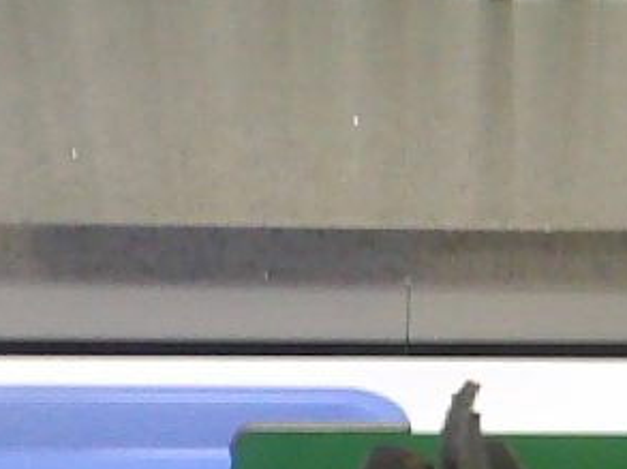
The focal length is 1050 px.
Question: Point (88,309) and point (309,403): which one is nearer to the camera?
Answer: point (309,403)

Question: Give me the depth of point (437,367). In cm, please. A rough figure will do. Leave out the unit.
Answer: 64

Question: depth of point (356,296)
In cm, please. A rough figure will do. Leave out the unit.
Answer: 64

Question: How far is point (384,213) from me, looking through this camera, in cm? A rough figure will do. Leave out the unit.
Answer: 63

